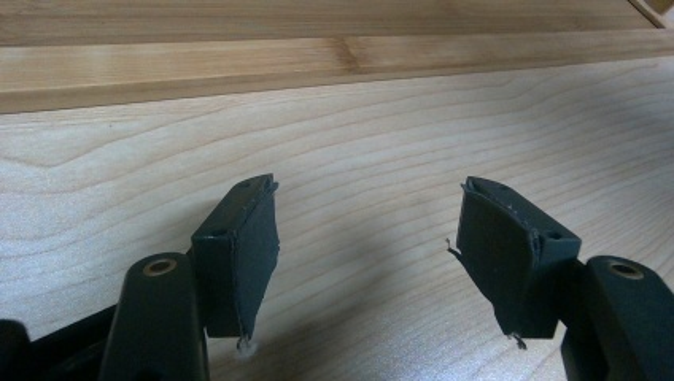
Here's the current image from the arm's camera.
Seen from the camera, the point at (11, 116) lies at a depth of 4.5 inches.
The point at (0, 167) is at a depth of 4.2 inches.
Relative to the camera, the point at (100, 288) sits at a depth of 3.8 inches.
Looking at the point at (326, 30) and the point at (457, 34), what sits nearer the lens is the point at (326, 30).
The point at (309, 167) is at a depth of 5.3 inches.
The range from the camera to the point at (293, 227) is 4.8 inches.
